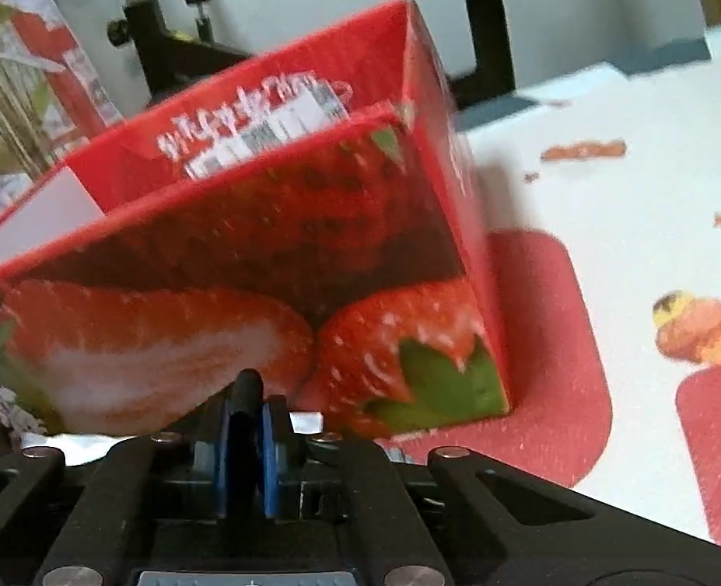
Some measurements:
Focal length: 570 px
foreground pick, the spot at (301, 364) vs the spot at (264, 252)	The spot at (264, 252).
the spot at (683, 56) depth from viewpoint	40.6 cm.
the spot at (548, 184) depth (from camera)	33.9 cm.
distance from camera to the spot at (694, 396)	18.3 cm.
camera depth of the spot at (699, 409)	17.8 cm.
